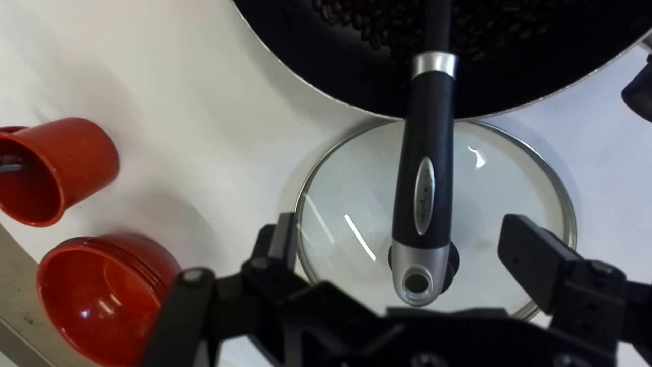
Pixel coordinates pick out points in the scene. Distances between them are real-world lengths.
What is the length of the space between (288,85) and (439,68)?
0.161 meters

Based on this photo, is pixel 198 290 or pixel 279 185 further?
pixel 279 185

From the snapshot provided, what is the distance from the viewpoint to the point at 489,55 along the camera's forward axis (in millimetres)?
270

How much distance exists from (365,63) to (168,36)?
175 mm

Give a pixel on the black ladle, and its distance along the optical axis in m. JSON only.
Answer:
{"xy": [428, 137], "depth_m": 0.186}

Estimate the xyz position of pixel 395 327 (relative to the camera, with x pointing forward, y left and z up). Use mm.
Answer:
(85, -16, -33)

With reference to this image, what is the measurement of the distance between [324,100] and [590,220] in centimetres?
24.5

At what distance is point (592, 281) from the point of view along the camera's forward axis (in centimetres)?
11.0

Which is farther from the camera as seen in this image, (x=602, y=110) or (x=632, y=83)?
(x=602, y=110)

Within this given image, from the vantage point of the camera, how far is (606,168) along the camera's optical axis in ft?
0.967

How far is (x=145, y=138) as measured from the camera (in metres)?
0.372

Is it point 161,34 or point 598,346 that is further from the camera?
point 161,34

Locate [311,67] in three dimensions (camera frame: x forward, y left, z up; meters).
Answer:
(0.254, 0.009, 0.079)

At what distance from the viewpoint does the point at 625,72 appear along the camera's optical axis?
26.6cm

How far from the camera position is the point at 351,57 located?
0.938 ft

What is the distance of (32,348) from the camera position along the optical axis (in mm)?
1837

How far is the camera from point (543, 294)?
0.432 ft

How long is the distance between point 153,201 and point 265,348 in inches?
13.28
